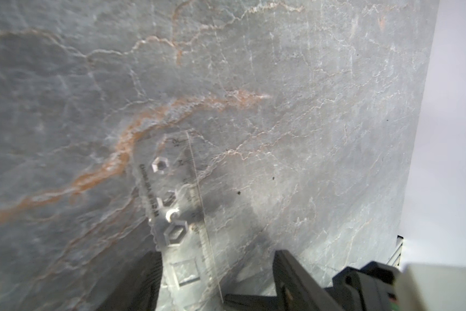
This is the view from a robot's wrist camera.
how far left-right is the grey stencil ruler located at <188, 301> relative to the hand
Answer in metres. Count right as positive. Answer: -0.015
